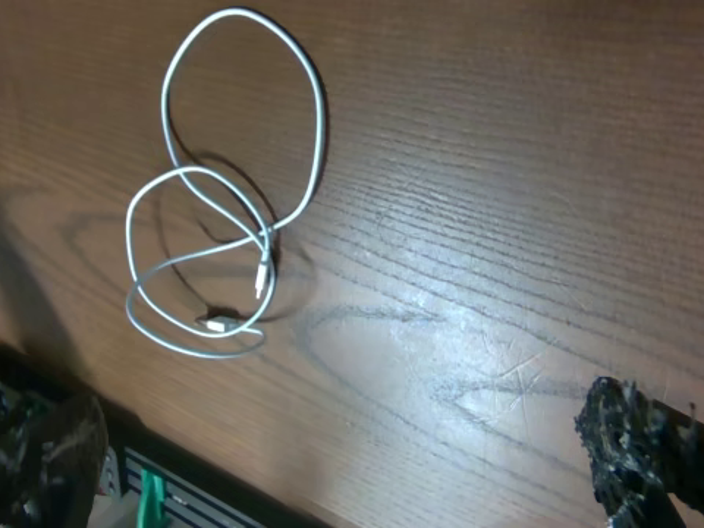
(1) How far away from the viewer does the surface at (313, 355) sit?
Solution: 299 millimetres.
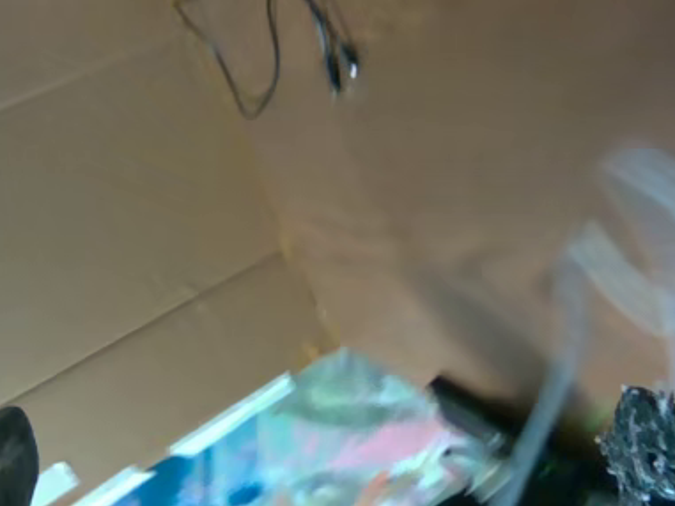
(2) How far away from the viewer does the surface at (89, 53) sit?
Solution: 809 millimetres.
